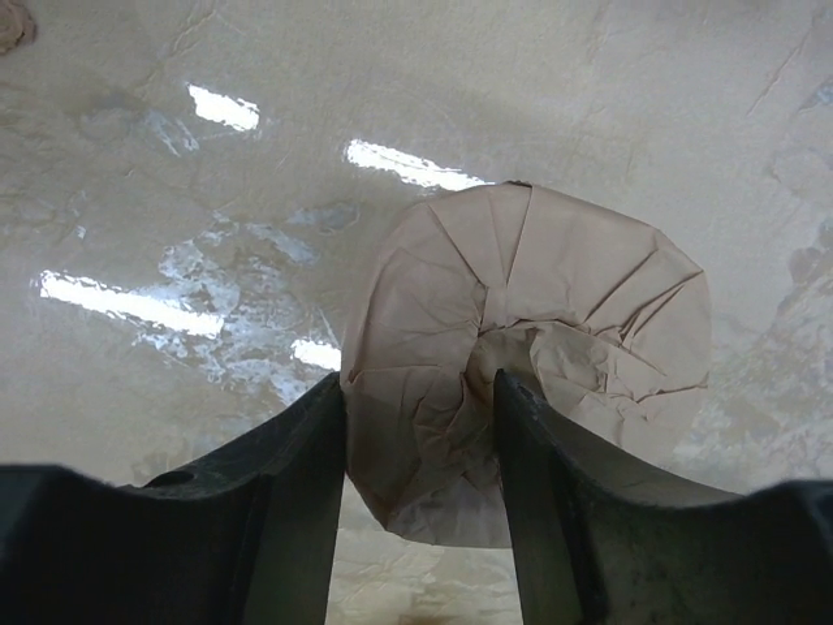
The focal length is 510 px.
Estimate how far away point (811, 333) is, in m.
0.271
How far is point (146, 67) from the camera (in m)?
0.207
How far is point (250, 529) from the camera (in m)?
0.065
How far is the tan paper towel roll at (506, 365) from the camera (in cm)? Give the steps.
Physical span ~ 9.9 cm
Edges: (341, 365), (708, 365)
Span in the image = 708 - 341 = 367 px
Distance from the camera = focal length * physical span / span in the image = 510 * 9.9 / 367 = 13.8 cm
